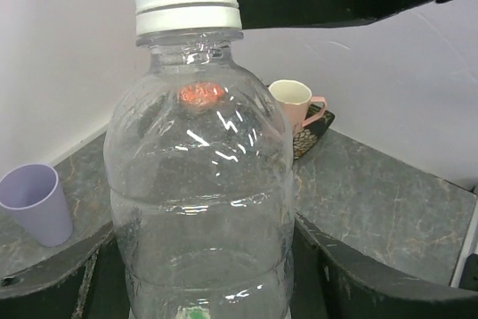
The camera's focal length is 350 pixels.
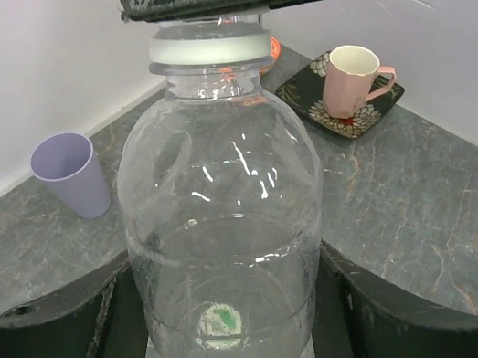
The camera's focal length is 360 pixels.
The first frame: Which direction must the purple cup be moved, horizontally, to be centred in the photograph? right
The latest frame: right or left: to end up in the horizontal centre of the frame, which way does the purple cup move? right
